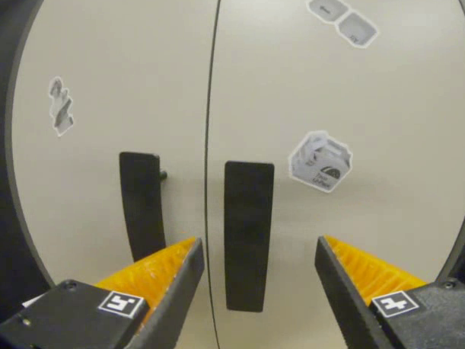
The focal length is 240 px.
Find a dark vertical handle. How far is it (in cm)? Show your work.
Location: (246, 174)
Endpoints: (224, 236), (269, 237)
Size in pixels = √((269 - 224)² + (237 - 236)²) = 45 px
True size ≈ 3.1 cm
Depth = focal length × true size / size in pixels = 240 × 3.1 / 45 = 16.5 cm
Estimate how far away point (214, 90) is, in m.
0.172
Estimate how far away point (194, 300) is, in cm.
19.4
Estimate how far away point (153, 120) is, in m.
0.173
